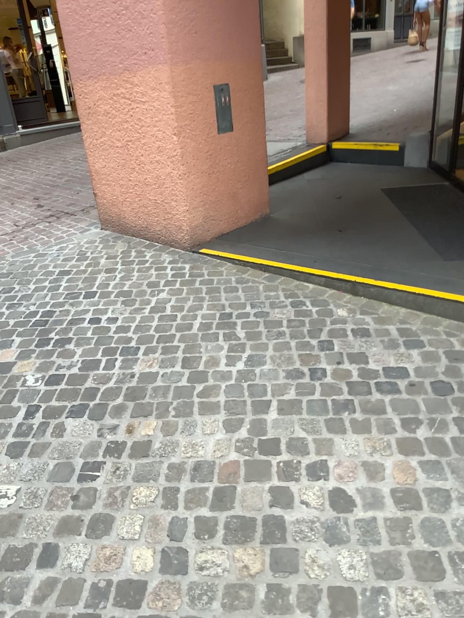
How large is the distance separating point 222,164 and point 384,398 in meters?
2.15

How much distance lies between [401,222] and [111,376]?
7.83 feet

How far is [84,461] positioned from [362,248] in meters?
2.11

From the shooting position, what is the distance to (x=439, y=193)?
14.0 feet

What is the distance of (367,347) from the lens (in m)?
2.40

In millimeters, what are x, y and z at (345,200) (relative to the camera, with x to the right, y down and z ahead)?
(975, -867, 4363)

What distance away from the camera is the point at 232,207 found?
379 centimetres

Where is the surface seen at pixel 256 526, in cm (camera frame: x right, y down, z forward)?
(8, 73, 166)

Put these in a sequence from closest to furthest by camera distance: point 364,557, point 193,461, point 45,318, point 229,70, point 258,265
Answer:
point 364,557 < point 193,461 < point 45,318 < point 258,265 < point 229,70

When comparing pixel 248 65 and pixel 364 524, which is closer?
pixel 364 524

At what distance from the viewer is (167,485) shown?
1.84 metres

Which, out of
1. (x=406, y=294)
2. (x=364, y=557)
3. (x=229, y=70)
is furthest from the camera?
(x=229, y=70)

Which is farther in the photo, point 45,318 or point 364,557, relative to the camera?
point 45,318

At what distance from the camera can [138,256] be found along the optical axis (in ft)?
11.7

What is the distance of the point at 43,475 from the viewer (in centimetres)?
193

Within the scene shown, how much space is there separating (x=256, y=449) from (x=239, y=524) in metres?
0.32

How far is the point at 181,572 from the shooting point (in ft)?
5.10

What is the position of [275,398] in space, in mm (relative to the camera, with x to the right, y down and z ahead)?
(188, 406, 2168)

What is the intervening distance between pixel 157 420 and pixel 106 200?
7.46ft

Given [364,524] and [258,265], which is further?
[258,265]

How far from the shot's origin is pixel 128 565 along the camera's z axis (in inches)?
62.7

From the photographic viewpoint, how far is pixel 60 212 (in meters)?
4.67

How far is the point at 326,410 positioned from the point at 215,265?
1495mm
